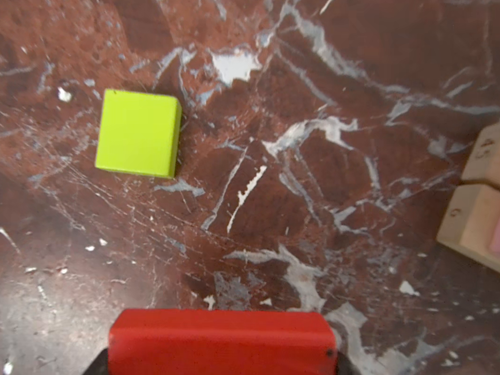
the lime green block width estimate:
3 cm
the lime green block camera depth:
13 cm
